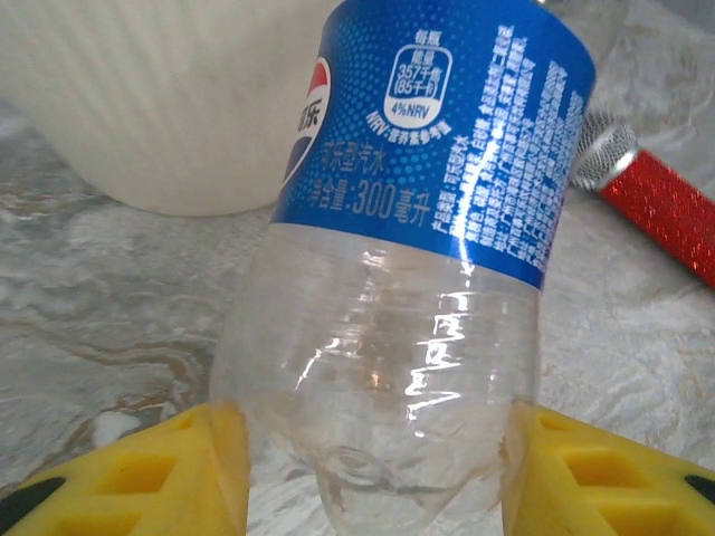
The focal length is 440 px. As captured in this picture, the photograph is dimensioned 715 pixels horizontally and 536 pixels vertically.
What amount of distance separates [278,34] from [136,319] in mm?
169

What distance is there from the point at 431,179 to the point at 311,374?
3.7 centimetres

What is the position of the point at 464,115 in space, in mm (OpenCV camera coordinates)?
(17, -25, 72)

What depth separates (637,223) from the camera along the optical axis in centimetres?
29.1

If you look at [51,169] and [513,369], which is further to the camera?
[51,169]

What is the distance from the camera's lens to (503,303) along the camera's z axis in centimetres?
7.5

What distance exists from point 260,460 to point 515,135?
6.9 centimetres

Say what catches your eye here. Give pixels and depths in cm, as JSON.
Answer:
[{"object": "blue-labelled bottle", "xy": [436, 166], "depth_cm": 7.2}]

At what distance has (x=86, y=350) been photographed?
234 mm

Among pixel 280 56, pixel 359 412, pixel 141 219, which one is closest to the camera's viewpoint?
pixel 359 412

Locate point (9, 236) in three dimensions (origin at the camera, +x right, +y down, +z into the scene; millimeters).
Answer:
(-210, -19, 257)

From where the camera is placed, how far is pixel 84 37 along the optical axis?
0.498 feet

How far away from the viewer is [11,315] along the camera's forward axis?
0.779ft

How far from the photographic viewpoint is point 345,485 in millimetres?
67

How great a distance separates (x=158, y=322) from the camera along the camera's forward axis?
0.244 m

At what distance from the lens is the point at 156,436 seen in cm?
6.9

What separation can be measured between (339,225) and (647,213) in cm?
27.9

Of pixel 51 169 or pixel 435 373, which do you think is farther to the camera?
pixel 51 169
